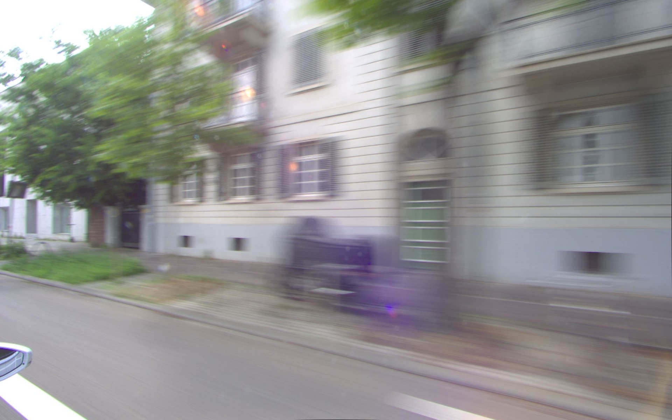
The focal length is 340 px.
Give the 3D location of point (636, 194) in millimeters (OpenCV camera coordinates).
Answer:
(5860, -406, 6701)

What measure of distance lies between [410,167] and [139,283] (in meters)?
7.28

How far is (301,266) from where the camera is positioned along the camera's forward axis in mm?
5799

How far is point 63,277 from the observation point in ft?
28.4

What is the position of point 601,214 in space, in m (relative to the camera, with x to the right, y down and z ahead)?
(5.42, -0.05, 7.02)

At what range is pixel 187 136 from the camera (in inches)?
309

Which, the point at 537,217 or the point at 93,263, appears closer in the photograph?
the point at 537,217

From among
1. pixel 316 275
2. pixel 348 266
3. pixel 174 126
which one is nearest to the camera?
pixel 348 266

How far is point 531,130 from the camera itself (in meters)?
7.62

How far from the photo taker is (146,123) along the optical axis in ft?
21.6

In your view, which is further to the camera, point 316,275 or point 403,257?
point 403,257

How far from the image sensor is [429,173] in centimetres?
904

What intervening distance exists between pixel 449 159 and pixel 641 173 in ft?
16.9

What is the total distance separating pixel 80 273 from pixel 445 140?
384 inches

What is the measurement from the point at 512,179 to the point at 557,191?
920 mm

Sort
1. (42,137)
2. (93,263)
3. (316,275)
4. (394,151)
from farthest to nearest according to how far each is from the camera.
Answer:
(42,137) → (93,263) → (394,151) → (316,275)

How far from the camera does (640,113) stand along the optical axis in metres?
6.65

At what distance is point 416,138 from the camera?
9.42 meters

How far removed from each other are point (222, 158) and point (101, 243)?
9858 mm

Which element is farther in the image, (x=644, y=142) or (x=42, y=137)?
(x=42, y=137)

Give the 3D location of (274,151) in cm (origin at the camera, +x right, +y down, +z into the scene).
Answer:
(-207, -209, 1145)

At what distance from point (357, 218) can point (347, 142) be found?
2138 millimetres

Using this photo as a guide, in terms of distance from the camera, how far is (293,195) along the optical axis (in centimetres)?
1104
